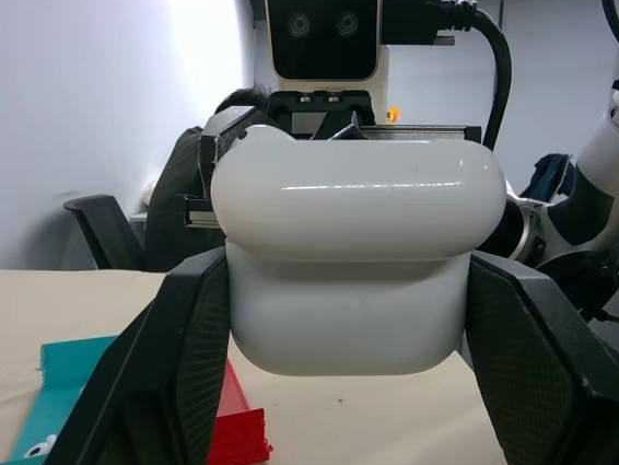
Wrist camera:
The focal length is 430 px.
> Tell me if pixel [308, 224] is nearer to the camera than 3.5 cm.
nope
